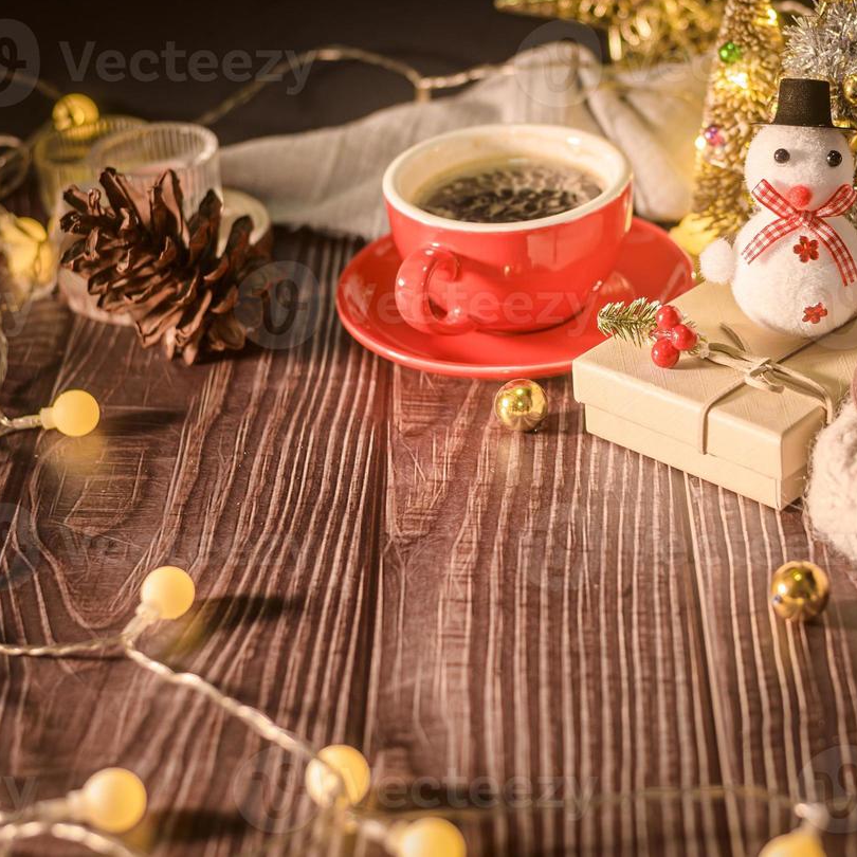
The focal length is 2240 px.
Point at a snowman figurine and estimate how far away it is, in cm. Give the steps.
Position in the image: (799, 224)
Endpoints: (799, 333), (802, 80)
Apparent span = sqrt((802 - 799)**2 + (333 - 80)**2) = 253 px
True span ~ 10.8 cm
Distance from the camera = focal length * true span / apparent span = 2240 * 10.8 / 253 = 95.6 cm
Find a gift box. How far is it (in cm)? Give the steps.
Position in the image: (721, 399)
Endpoints: (581, 402), (842, 396)
Apparent span = sqrt((842 - 581)**2 + (402 - 396)**2) = 261 px
True span ~ 11.1 cm
Distance from the camera = focal length * true span / apparent span = 2240 * 11.1 / 261 = 95.3 cm
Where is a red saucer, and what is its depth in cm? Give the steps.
Position in the image: (502, 350)
Endpoints: (348, 332), (691, 285)
Apparent span = sqrt((691 - 348)**2 + (332 - 285)**2) = 346 px
True span ~ 16.2 cm
Distance from the camera = focal length * true span / apparent span = 2240 * 16.2 / 346 = 104.9 cm
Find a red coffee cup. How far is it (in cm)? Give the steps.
Position in the image: (509, 251)
Endpoints: (400, 270), (631, 198)
Apparent span = sqrt((631 - 400)**2 + (270 - 198)**2) = 242 px
True span ~ 11.0 cm
Distance from the camera = focal length * true span / apparent span = 2240 * 11.0 / 242 = 101.8 cm
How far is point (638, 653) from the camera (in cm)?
86.9
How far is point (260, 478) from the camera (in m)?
0.971
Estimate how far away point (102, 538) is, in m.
0.937
